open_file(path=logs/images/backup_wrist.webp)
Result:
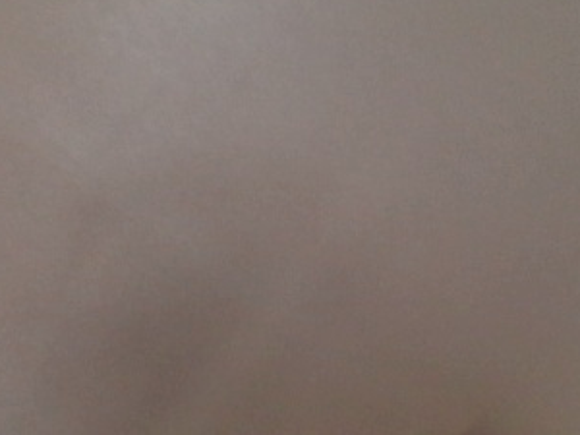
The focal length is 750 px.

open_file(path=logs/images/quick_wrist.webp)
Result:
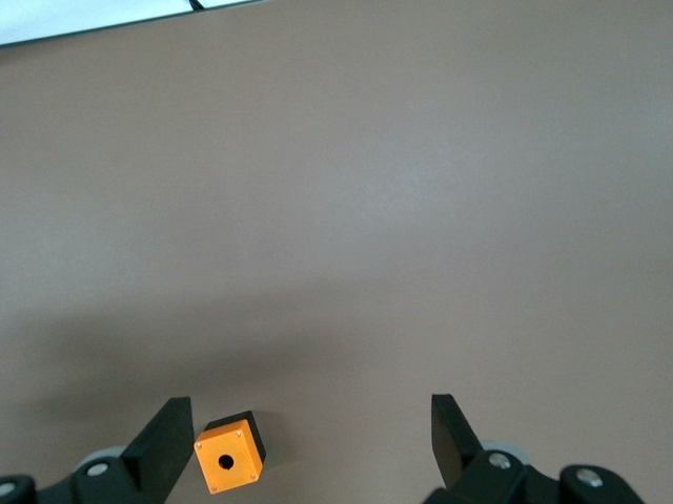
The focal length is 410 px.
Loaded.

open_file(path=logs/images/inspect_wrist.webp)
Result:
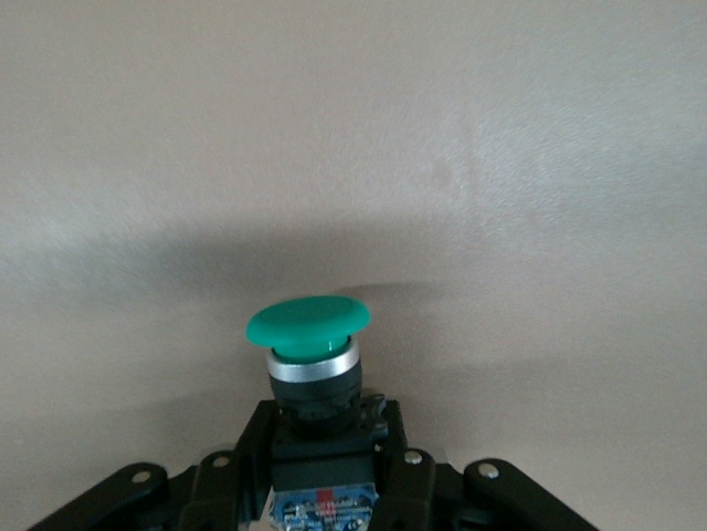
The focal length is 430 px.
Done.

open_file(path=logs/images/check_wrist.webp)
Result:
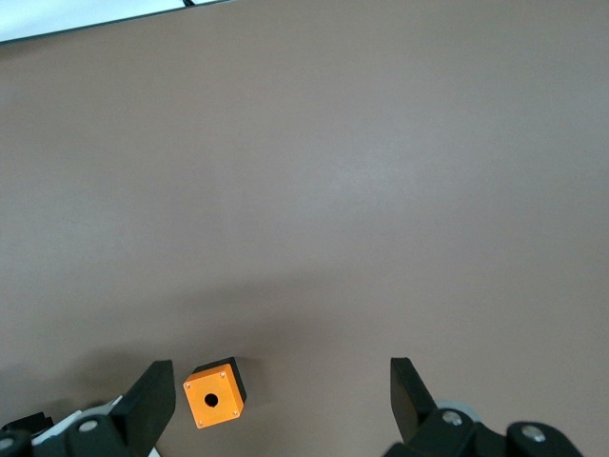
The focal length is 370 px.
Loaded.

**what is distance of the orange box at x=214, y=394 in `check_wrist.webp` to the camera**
Roughly 22.5 in.

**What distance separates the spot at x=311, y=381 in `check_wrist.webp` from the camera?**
Roughly 24.9 in.

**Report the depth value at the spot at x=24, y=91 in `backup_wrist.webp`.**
Roughly 17.5 in.

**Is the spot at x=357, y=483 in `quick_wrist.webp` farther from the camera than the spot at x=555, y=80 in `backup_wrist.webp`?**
Yes.

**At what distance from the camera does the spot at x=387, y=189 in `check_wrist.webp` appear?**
Roughly 24.3 in.

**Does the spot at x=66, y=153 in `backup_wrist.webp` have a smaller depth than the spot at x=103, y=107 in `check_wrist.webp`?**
Yes.

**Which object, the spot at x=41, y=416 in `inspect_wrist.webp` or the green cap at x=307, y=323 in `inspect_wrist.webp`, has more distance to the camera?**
The spot at x=41, y=416 in `inspect_wrist.webp`.

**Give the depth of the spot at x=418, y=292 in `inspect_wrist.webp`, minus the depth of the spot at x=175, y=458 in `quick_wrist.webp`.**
1.3 in.

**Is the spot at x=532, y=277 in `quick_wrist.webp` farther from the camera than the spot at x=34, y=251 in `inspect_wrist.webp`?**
Yes.

